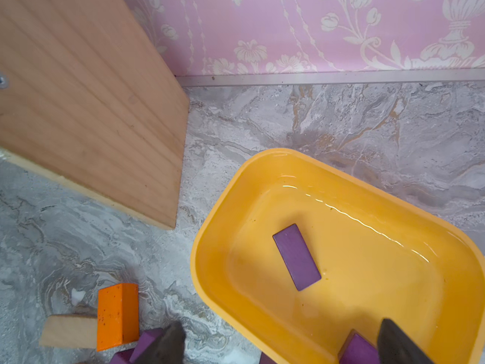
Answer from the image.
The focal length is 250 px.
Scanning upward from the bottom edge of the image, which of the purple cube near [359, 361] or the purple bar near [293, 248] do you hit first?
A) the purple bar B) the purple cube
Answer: B)
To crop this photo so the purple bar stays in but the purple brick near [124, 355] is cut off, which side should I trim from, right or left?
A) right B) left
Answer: B)
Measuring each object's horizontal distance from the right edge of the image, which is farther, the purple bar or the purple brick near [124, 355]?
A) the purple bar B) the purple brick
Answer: B)
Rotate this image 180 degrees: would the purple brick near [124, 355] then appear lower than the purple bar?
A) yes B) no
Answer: B)
